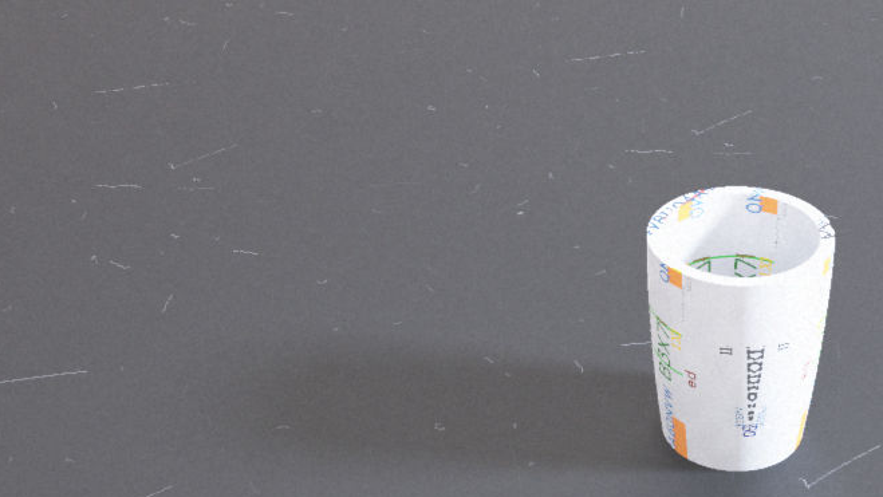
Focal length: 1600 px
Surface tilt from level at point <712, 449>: 83°
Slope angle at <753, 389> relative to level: 86°
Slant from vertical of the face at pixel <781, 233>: 2°
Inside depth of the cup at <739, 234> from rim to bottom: 9 cm
